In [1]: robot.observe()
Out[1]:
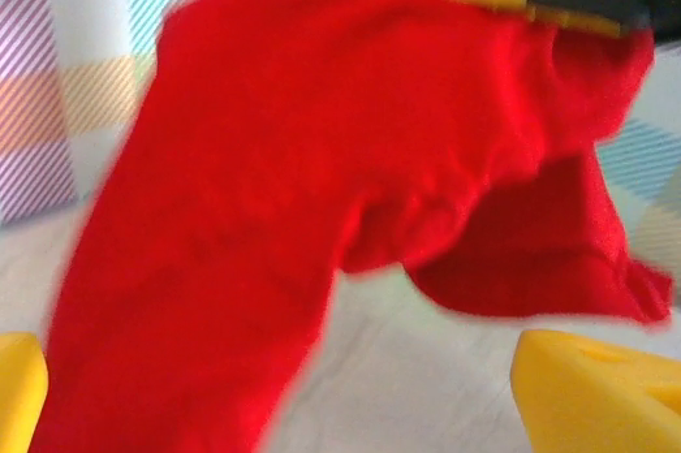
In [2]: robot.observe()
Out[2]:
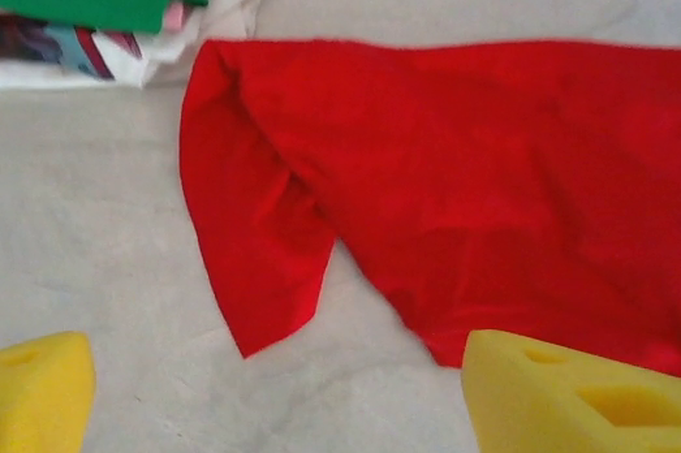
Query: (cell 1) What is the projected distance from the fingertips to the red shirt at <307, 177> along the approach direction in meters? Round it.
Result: roughly 0.08 meters
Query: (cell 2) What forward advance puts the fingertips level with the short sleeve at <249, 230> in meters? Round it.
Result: roughly 0.17 meters
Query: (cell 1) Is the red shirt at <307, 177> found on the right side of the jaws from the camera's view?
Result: yes
